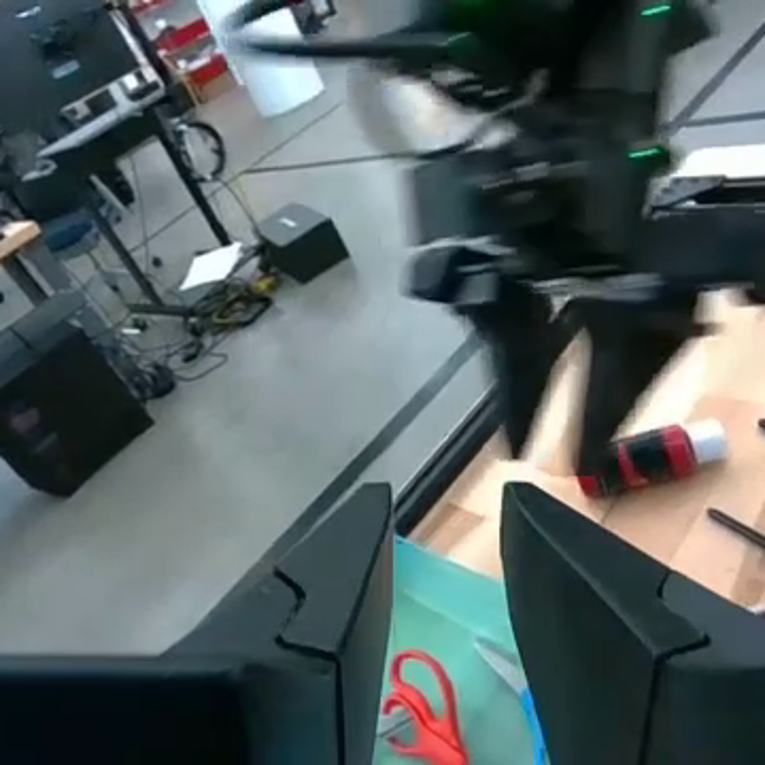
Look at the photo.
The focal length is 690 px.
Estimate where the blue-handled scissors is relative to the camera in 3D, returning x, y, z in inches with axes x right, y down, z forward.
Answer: 2.7, 6.4, 16.0
